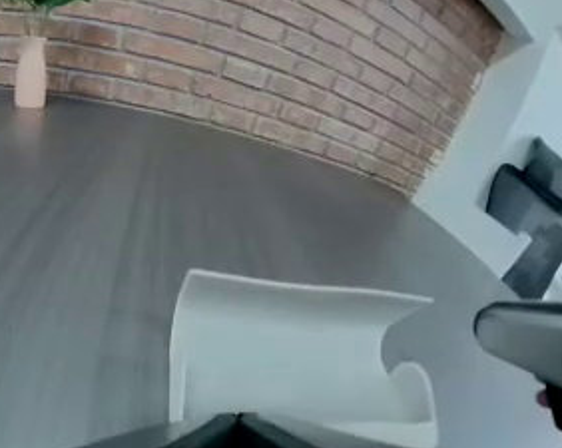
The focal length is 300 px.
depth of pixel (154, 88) 0.661 m.
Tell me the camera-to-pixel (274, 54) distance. 0.722 m.
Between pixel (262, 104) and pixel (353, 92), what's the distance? 0.271 m.
